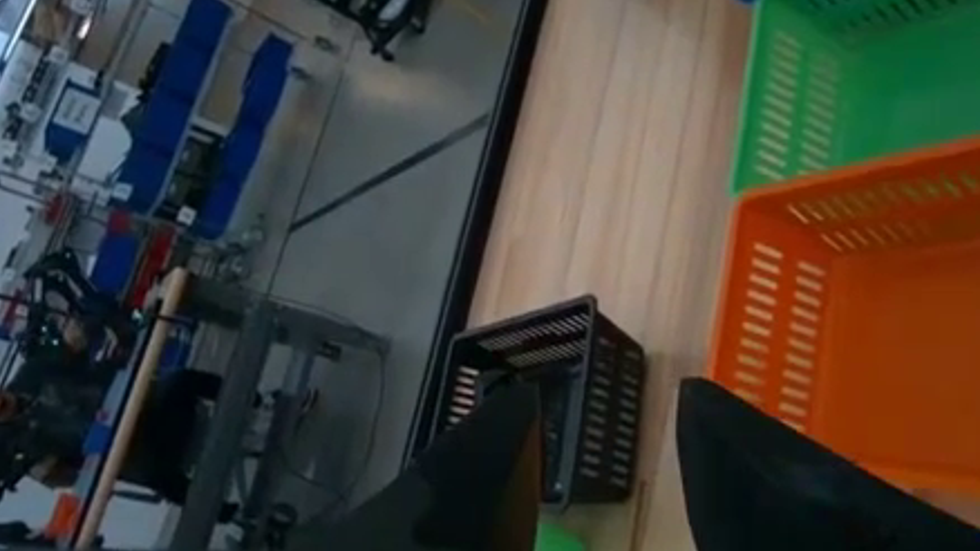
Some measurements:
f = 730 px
What side-to-side motion aligns the claw with the orange basket at pixel x=952, y=319 in mm? -> right: 147
How much approach distance remains between the fingertips and the black basket at pixel x=558, y=348 in mm? Just the number. -> 319
How far forward must the end effector still travel before its fingertips draw level with the orange basket at pixel x=952, y=319 in mm? Just the number. -> 168
